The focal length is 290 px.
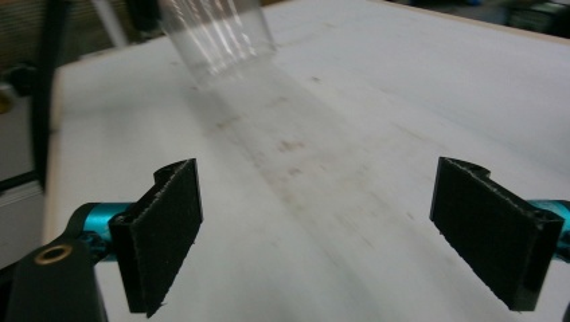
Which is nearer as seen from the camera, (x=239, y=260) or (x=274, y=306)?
(x=274, y=306)

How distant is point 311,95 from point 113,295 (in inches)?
9.06

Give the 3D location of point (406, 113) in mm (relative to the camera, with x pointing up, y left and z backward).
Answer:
(41, -106, -254)

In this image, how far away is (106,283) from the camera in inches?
6.58

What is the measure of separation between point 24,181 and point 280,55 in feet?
5.531

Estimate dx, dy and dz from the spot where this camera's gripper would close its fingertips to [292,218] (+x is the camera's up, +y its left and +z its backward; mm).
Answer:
(-30, 4, -72)

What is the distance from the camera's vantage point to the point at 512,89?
26.2 centimetres

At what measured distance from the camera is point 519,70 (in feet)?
0.934

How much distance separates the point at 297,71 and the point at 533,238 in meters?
0.307

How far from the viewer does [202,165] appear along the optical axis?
0.766 ft

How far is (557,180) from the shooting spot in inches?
7.14

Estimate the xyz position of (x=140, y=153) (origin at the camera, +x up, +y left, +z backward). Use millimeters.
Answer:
(6, 127, -257)

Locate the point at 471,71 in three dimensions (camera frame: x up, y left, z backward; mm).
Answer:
(90, -189, -293)

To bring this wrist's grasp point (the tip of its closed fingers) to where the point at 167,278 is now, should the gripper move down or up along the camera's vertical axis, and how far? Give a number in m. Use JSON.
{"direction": "down", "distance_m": 0.024}

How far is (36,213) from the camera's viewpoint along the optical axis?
1282 millimetres

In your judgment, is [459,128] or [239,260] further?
[459,128]

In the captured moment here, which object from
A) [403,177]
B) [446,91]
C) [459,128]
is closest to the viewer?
[403,177]

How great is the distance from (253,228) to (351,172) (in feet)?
0.261

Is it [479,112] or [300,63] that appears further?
[300,63]

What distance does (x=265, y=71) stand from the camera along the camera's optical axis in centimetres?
35.3

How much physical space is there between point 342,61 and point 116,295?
315 millimetres

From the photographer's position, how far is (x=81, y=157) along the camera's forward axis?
0.265 metres

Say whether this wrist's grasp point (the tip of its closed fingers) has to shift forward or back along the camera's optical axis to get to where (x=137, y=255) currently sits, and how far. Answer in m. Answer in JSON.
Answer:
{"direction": "back", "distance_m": 0.048}

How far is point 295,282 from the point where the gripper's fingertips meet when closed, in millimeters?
70

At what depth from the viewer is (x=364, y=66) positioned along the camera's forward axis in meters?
0.331

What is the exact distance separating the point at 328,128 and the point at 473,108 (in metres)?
0.125

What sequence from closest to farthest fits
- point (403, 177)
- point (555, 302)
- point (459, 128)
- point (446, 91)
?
point (555, 302)
point (403, 177)
point (459, 128)
point (446, 91)
